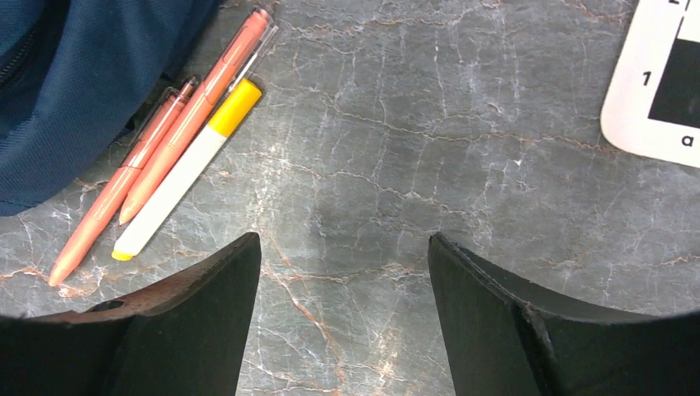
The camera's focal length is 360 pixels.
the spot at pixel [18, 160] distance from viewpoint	5.7 inches.
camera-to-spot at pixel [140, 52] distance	6.0 inches.
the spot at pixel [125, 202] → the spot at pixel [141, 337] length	6.4 inches.
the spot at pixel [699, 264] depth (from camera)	6.8 inches.
